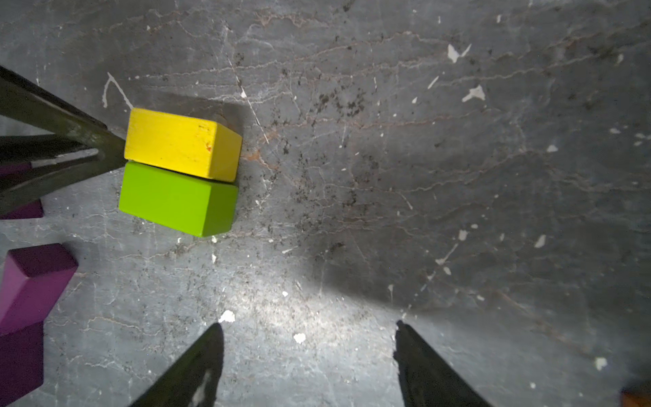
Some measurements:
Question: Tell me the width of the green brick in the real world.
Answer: Around 3 centimeters

